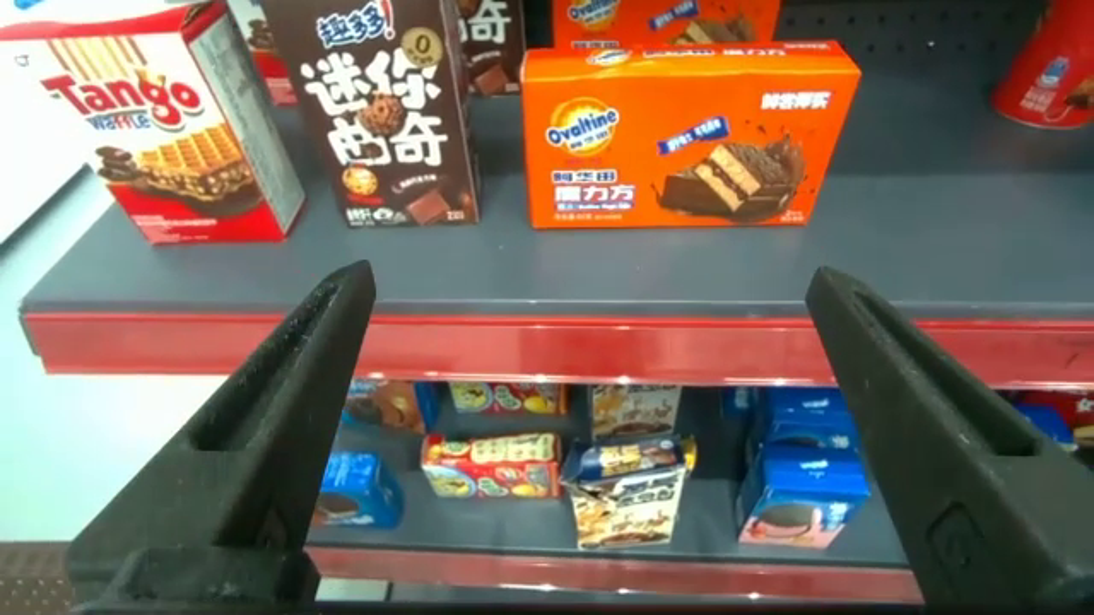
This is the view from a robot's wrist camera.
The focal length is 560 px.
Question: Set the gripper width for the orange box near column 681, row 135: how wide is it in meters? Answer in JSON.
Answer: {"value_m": 0.104}

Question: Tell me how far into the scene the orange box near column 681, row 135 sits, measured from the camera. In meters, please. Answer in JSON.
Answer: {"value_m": 0.306}

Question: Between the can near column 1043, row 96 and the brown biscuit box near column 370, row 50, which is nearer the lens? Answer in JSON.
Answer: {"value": "brown biscuit box"}

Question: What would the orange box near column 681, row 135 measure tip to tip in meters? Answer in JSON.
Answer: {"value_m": 0.169}

